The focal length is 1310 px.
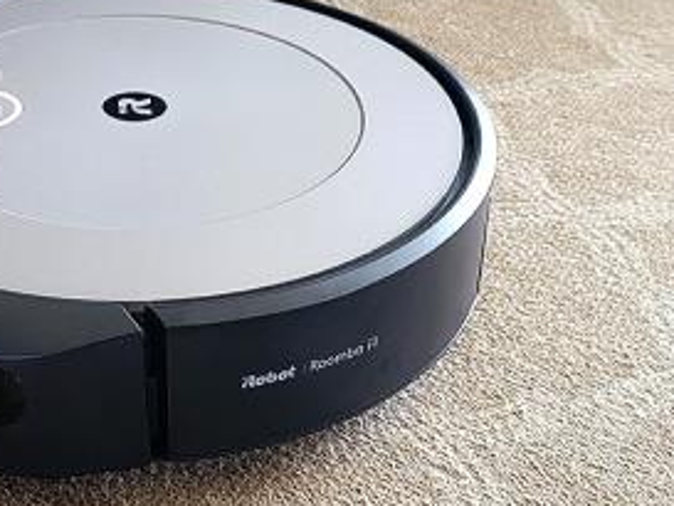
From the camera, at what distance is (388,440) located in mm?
777

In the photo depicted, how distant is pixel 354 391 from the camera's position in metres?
0.74

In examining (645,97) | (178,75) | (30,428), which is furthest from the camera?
(645,97)

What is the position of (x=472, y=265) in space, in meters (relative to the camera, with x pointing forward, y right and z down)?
(0.81, 0.08, 0.01)

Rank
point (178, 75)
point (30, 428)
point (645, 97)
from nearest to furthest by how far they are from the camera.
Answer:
1. point (30, 428)
2. point (178, 75)
3. point (645, 97)

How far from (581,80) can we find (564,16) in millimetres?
155

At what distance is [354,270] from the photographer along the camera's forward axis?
2.32ft

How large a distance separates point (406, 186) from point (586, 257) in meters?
0.23

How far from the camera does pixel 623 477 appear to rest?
0.76m

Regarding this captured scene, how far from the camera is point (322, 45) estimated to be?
0.92 metres

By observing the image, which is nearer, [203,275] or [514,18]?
[203,275]

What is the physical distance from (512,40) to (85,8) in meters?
0.49

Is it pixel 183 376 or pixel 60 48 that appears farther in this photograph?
pixel 60 48

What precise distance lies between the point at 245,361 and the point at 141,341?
0.06 metres

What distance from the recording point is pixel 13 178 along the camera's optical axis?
2.47 feet

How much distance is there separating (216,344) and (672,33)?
2.66 feet

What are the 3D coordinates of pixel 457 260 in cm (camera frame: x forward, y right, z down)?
(77, 7, 0)

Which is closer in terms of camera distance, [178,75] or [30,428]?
[30,428]

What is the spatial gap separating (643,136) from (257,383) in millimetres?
550

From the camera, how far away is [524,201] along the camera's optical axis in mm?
1022

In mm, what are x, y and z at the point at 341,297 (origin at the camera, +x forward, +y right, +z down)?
(694, 2, 23)

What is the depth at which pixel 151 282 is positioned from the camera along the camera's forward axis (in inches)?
26.8

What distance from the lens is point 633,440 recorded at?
79cm
